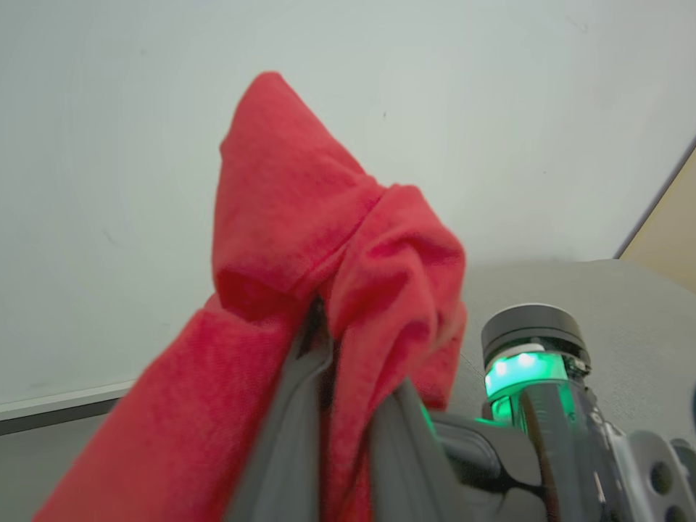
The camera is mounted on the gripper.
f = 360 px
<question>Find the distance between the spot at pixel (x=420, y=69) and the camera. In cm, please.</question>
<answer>roughly 60.5 centimeters</answer>
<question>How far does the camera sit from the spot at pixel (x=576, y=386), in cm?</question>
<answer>roughly 13.3 centimeters</answer>
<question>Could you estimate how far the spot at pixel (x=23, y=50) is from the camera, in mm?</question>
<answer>roughly 345 millimeters</answer>
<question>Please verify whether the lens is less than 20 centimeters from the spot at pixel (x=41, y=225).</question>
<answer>no</answer>
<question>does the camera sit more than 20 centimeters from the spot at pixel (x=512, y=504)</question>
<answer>no</answer>
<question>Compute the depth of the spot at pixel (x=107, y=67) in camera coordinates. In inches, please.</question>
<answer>roughly 15.4 inches</answer>
